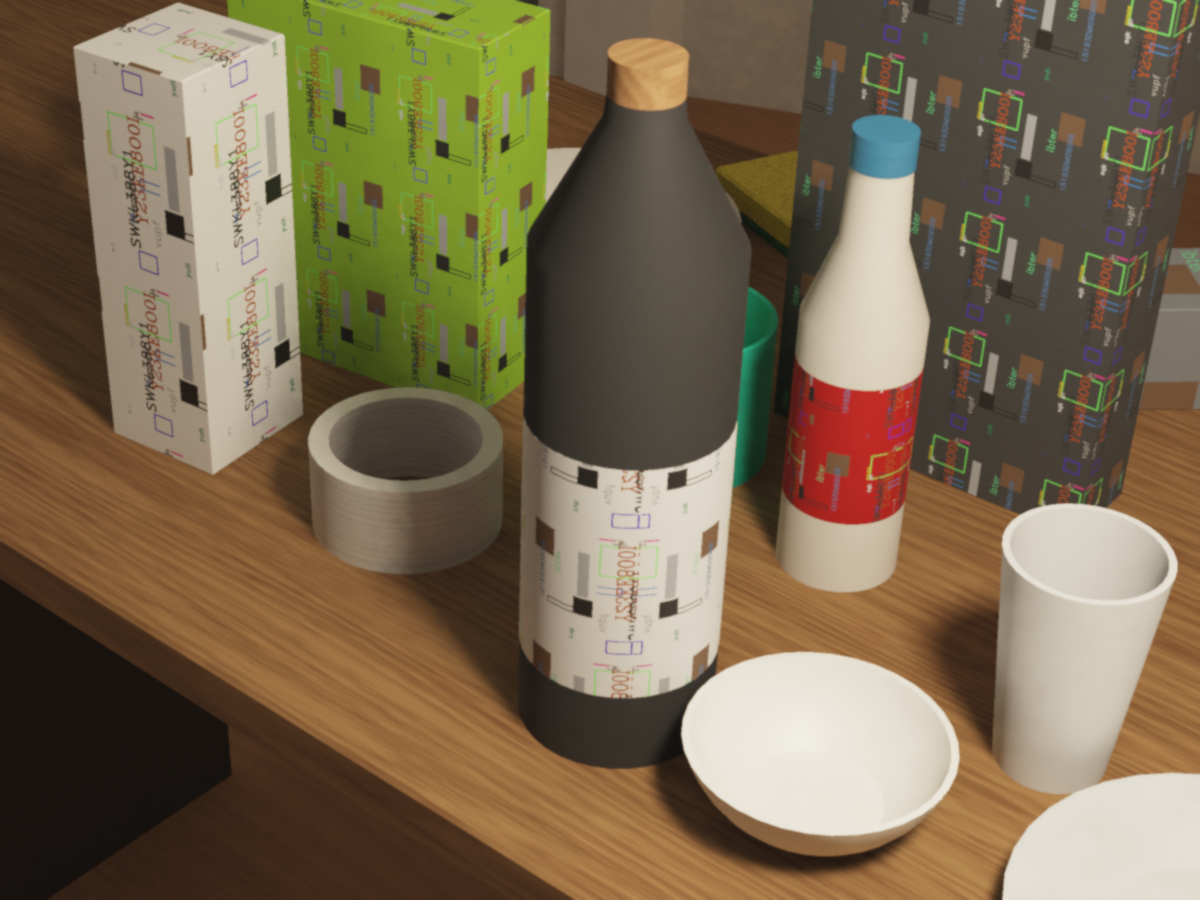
With the cup at (1072, 640) set to zero depth, the box at (414, 182) sits at 238 millimetres.
For the point at (81, 741) versus the bottle at (628, 425), the deeper object is the point at (81, 741).
Along the depth axis, the point at (87, 276) lies beyond the point at (1122, 416) by 205 millimetres.
The camera is separated from the bowl at (819, 751) by 919 millimetres.
In camera coordinates, the point at (624, 737) has a depth of 901 millimetres.
Taking depth into account, the cup at (1072, 640) and the point at (204, 231) are 456 millimetres apart.
Along the optical axis, the point at (551, 94) is offset behind the point at (1180, 77) by 567 millimetres.
In camera coordinates, the point at (204, 231) has a depth of 1019 millimetres.
